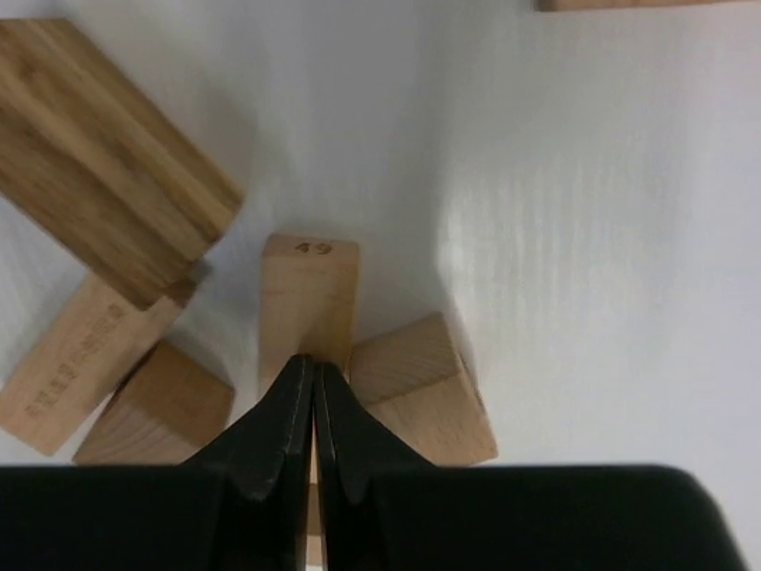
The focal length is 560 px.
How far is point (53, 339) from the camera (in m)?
0.153
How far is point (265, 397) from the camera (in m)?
0.112
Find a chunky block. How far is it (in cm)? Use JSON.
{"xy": [82, 161], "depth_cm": 11.4}
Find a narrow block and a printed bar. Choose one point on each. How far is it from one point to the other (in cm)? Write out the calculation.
Narrow block: at (309, 289), depth ≈ 13.9 cm
Printed bar: at (68, 366), depth ≈ 15.6 cm
Difference across the image ≈ 7.2 cm
Depth difference = 15.6 - 13.9 = 1.7 cm
Total distance = √(difference across the image² + depth difference²) = √(7.2² + 1.7²) = 7.4 cm
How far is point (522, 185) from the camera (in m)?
0.138
